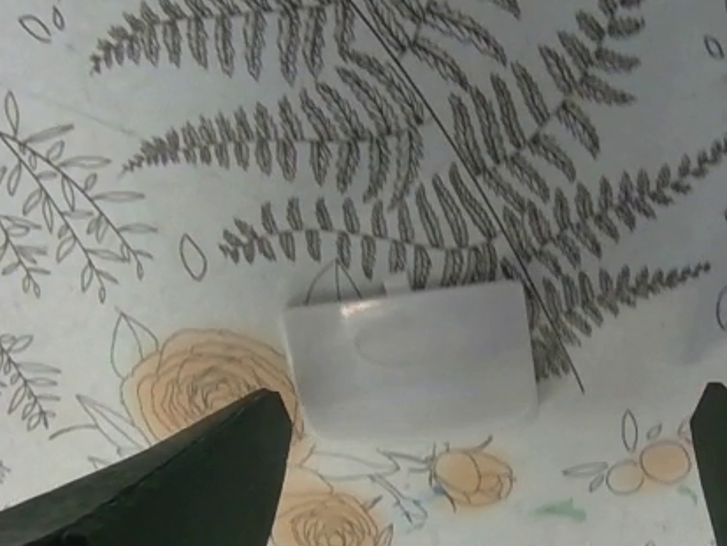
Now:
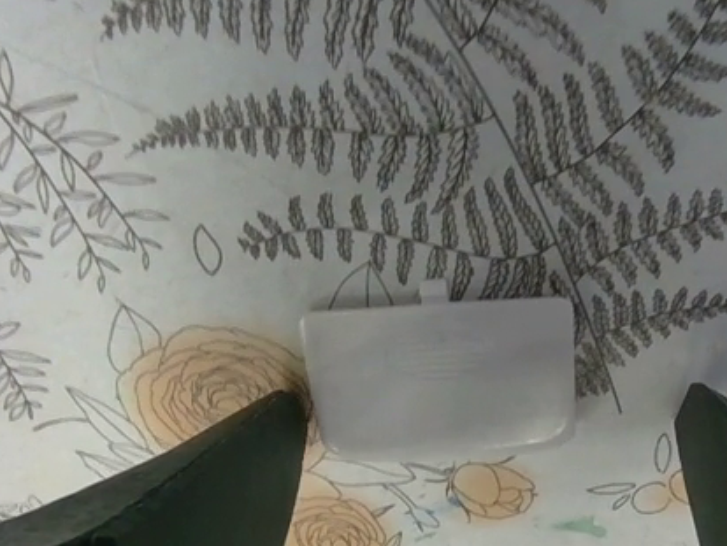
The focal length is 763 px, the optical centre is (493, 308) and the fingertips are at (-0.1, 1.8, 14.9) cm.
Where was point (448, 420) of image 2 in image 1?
[422, 408]
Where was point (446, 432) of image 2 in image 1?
[422, 420]
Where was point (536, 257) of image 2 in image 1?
[486, 245]
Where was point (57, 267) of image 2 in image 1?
[63, 282]
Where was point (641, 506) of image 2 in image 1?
[616, 486]
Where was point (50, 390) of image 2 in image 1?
[62, 399]
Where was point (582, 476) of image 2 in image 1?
[555, 458]
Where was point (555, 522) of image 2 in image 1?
[536, 507]
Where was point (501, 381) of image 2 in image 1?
[464, 366]
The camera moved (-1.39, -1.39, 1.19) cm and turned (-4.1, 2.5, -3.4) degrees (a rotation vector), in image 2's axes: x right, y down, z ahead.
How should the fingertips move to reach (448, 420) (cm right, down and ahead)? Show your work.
Same point in image 1: (422, 408)
Lens distortion: small
Corrected for the turn = (422, 408) rotated by (4.1, -2.5, 3.4) degrees = (385, 348)
Disparity in y = 348 − 420 = -72 px
Pixels from centre = 348 − 308 = 40 px
Depth = (focal length × move down − pixels from centre × move ahead) ÷ disparity = (763 × (-1.39) − 40 × 1.19) ÷ (-72) = (-1060.57 − 47.6) ÷ (-72) = -1108.17 ÷ (-72) = 15.4 cm
Right of the camera = (x − centre x) × depth ÷ focal length = (448 − 493) × 15.4 ÷ 763 = -0.9 cm
Down from the camera = (y − centre y) × depth ÷ focal length = (420 − 308) × 15.4 ÷ 763 = 2.3 cm
From the fingertips = (right, down, depth) − fingertips = (-0.9, 2.3, 15.4) − (-0.1, 1.8, 14.9) = (-0.8, 0.5, 0.5) cm
Between the fingers? yes
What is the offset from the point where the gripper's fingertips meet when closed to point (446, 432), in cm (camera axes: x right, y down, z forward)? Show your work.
Same point in image 1: (422, 420)
Lens distortion: small
Corrected for the turn = (422, 420) rotated by (4.1, -2.5, 3.4) degrees = (384, 360)
Disparity in y = 360 − 432 = -72 px
Pixels from centre = 360 − 308 = 52 px
Depth = (focal length × move down − pixels from centre × move ahead) ÷ disparity = (763 × (-1.39) − 52 × 1.19) ÷ (-72) = (-1060.57 − 61.88) ÷ (-72) = -1122.45 ÷ (-72) = 15.6 cm
Right of the camera = (x − centre x) × depth ÷ focal length = (446 − 493) × 15.6 ÷ 763 = -1.0 cm
Down from the camera = (y − centre y) × depth ÷ focal length = (432 − 308) × 15.6 ÷ 763 = 2.5 cm
From the fingertips = (right, down, depth) − fingertips = (-1.0, 2.5, 15.6) − (-0.1, 1.8, 14.9) = (-0.9, 0.7, 0.7) cm
Between the fingers? yes
